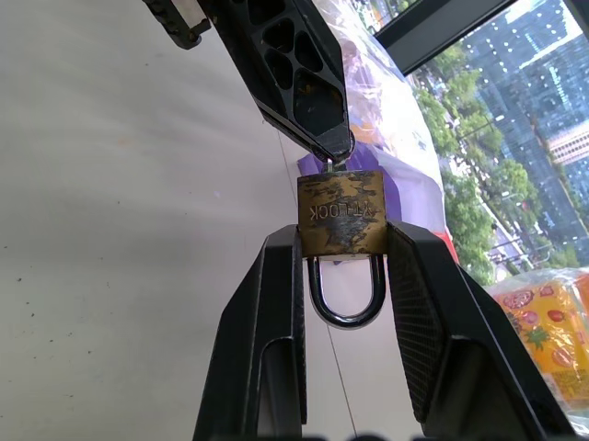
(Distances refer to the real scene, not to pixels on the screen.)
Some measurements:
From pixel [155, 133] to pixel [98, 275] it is 11.7 centimetres.
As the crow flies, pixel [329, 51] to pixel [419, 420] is 9.6 centimetres.
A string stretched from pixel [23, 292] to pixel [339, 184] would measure 14.9 centimetres.
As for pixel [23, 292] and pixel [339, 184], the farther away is pixel [23, 292].
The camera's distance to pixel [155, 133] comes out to 26.0 centimetres.
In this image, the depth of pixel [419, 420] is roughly 7.3 centimetres.
